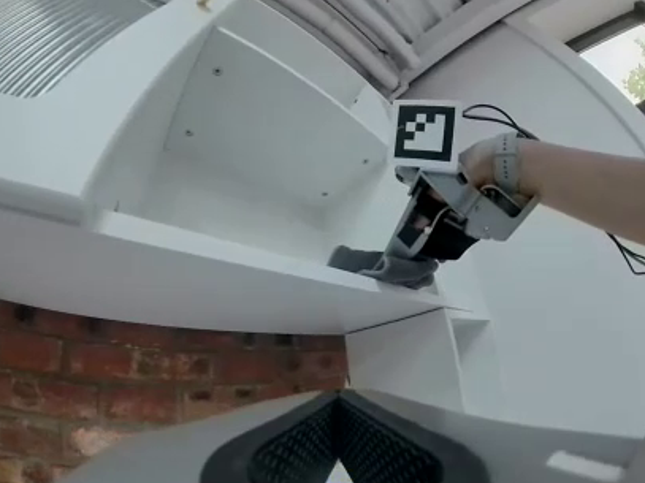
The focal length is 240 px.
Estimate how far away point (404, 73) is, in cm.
116.4
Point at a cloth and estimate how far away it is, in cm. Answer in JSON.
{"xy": [412, 274], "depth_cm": 25.4}
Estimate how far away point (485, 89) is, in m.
1.00
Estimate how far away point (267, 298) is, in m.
0.22
